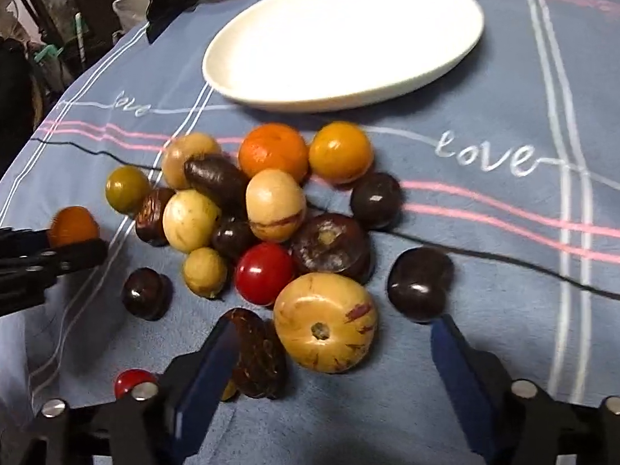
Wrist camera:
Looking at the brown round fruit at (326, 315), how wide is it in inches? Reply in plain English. For the brown round fruit at (326, 315), the width is 1.7 inches.
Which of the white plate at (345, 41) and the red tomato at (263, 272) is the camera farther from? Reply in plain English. From the camera's viewpoint, the farther of the white plate at (345, 41) and the red tomato at (263, 272) is the white plate.
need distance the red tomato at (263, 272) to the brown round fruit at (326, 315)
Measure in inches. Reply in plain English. The distance of the red tomato at (263, 272) from the brown round fruit at (326, 315) is about 1.8 inches.
